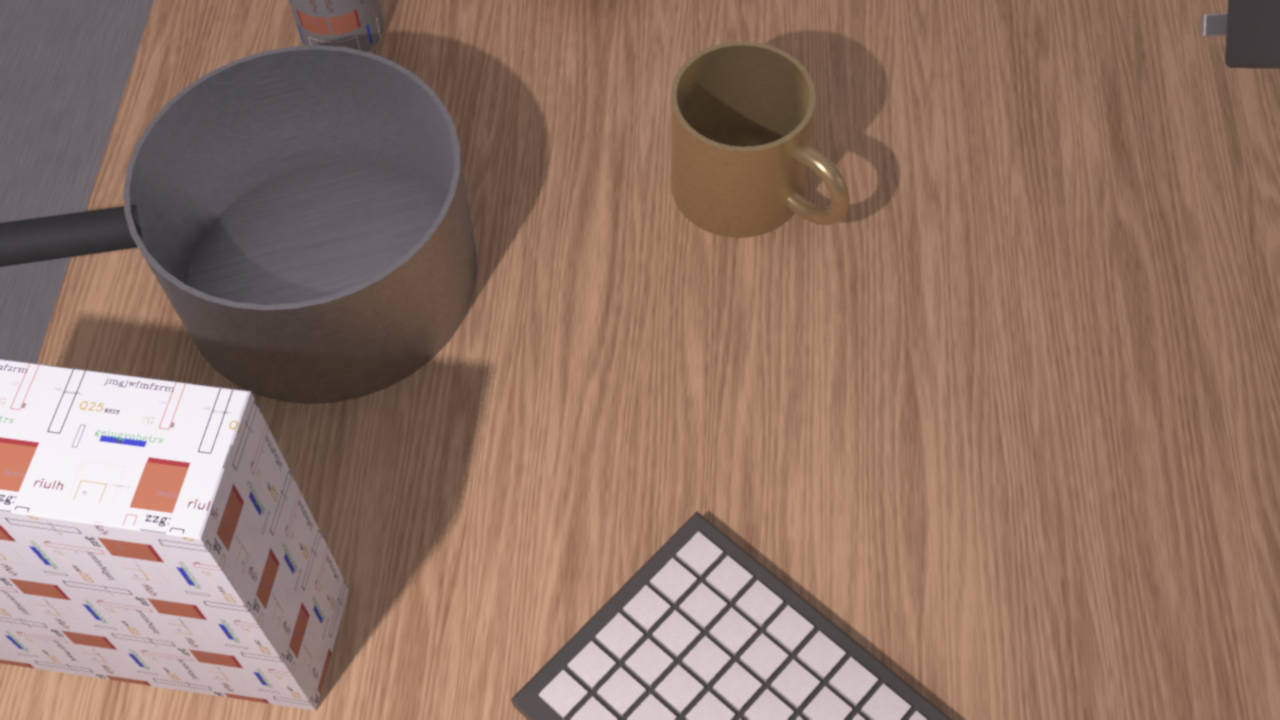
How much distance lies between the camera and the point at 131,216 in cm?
72.4

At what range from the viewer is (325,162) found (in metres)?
0.856

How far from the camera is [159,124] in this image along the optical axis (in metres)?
0.759

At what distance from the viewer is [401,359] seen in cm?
76.7

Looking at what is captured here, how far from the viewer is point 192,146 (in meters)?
0.791

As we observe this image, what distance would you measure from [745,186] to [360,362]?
0.225 metres

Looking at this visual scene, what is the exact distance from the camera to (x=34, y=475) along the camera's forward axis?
535mm

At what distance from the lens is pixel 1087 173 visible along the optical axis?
2.774 ft

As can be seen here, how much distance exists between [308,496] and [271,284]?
0.439ft

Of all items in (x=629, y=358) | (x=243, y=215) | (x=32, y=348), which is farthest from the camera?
(x=32, y=348)

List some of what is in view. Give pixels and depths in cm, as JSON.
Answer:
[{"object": "mug", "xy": [747, 114], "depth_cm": 84.8}]

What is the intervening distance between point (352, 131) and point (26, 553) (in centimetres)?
34.7

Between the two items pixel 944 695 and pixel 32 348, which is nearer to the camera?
pixel 944 695

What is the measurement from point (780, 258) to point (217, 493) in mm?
384

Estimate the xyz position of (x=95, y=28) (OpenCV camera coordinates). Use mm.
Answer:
(-741, -451, 1985)

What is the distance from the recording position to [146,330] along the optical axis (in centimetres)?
80.3

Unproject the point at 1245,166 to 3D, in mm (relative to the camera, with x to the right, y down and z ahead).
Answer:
(351, -112, 846)

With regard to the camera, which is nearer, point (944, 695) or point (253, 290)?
point (944, 695)
